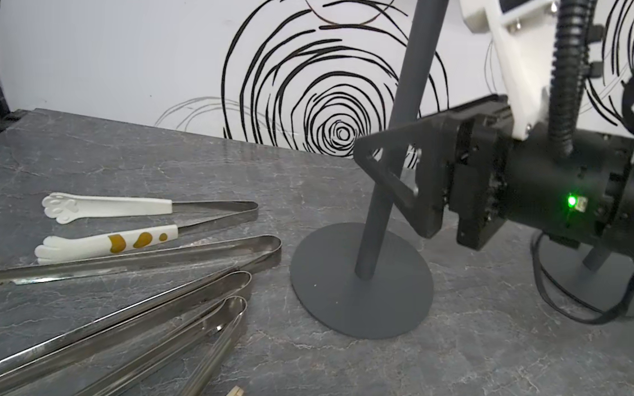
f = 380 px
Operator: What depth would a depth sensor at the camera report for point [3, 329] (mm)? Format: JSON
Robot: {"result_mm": 292}
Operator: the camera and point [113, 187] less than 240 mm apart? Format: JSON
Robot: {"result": false}
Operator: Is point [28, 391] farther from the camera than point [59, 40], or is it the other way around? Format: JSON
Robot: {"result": "point [59, 40]"}
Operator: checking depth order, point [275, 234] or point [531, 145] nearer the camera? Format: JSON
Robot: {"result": "point [531, 145]"}
